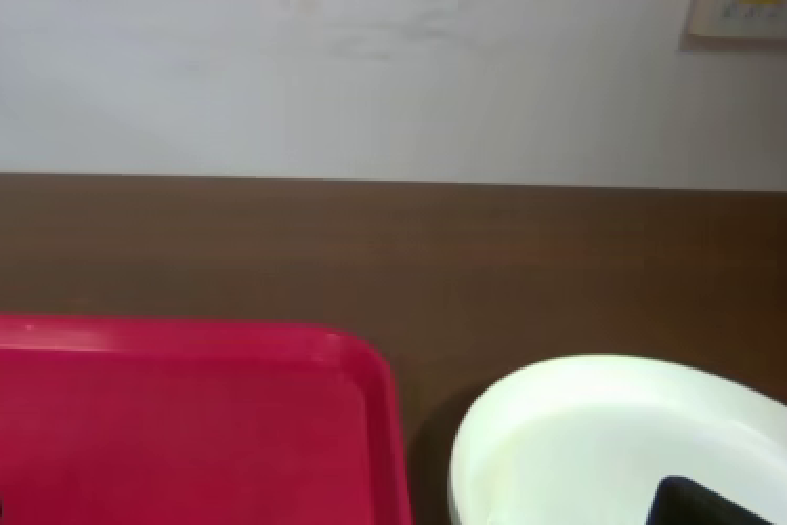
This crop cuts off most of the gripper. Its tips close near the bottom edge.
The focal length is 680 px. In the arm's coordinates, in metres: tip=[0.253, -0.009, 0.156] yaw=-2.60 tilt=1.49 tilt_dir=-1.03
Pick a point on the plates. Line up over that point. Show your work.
Plates: pixel (576, 481)
Going straight down, the gripper lands: below the picture
Error right in the picture ≈ 0.121 m
Error up in the picture ≈ 0.153 m
Picture right, in the arm's axes = (cos(yaw), sin(yaw)) = (cos(-2.60), sin(-2.60)) = (-0.857, -0.516)
Picture up, in the arm's axes = (-sin(yaw), cos(yaw)) = (0.516, -0.857)
Move = error right · picture right + error up · picture up = 0.121 · (-0.857, -0.516) + 0.153 · (0.516, -0.857) = (-0.025, -0.194) m
Goal = tip + move = (0.253, -0.009) + (-0.025, -0.194) = (0.228, -0.203) m
Distance to move = √((-0.025)² + (-0.194)²) = 0.196 m
Already lined up (within 0.02 m)? 0.196 ≥ 0.02, so no
